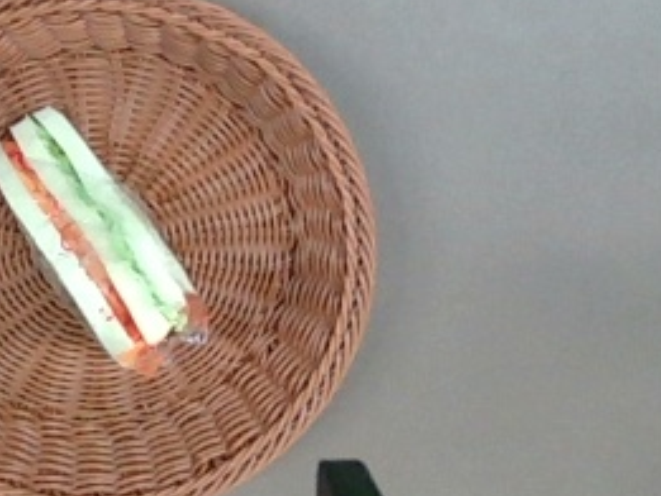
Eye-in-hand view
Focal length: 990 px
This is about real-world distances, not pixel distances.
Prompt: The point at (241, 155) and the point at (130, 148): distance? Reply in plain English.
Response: A straight line from the point at (241, 155) to the point at (130, 148) would be 6.3 centimetres long.

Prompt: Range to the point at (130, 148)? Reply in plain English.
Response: The camera depth at the point at (130, 148) is 53.6 centimetres.

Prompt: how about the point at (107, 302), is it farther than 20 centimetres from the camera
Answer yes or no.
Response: yes

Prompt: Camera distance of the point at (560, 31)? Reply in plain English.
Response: The z-distance from the camera to the point at (560, 31) is 58.6 centimetres.

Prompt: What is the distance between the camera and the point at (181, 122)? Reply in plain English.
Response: From where the picture was taken, the point at (181, 122) is about 53.8 centimetres away.

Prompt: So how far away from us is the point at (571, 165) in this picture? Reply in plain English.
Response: The estimated depth of the point at (571, 165) from the camera is 60.7 centimetres.

